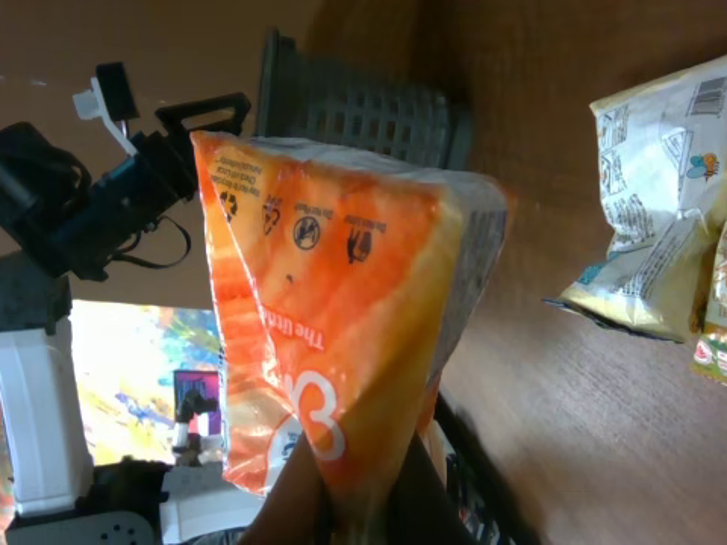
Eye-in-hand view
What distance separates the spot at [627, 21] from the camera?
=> Approximately 421 mm.
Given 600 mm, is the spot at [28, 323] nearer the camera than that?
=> Yep.
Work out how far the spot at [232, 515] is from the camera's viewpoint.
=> Approximately 503 mm.
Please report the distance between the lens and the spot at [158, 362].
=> Approximately 2813 mm.
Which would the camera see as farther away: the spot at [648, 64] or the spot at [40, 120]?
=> The spot at [40, 120].
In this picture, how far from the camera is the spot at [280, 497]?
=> Approximately 66 mm.
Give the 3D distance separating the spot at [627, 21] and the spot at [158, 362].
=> Approximately 2873 mm.
